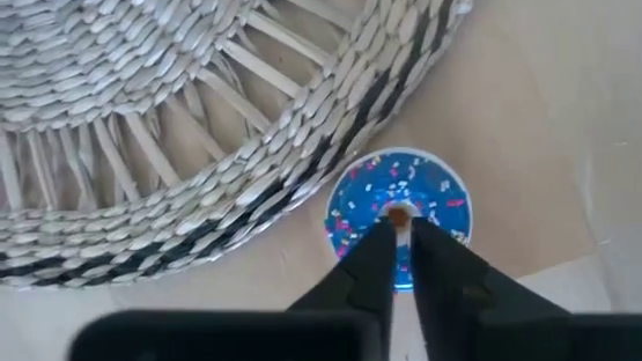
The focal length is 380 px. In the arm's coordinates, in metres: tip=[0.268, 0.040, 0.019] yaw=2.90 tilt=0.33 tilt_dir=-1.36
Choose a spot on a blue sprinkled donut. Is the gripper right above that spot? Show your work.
Blue sprinkled donut: pixel (399, 177)
Going straight down, the gripper lands at: (411, 224)
Gap right in the image: about -0.004 m
Gap up in the image: about 0.019 m
Image right, in the arm's axes = (cos(yaw), sin(yaw)) = (cos(2.90), sin(2.90)) = (-0.971, 0.239)
Image up, in the arm's axes = (-sin(yaw), cos(yaw)) = (-0.239, -0.971)
Move = gap right * image right + gap up * image up = -0.004 * (-0.971, 0.239) + 0.019 * (-0.239, -0.971) = (-0.001, -0.019) m
Goal = tip + move = (0.268, 0.040) + (-0.001, -0.019) = (0.267, 0.021) m
Length of the move = sqrt((-0.001)^2 + (-0.019)^2) = 0.019 m
Lined up (within 0.02 m)? 0.019 < 0.02, so yes
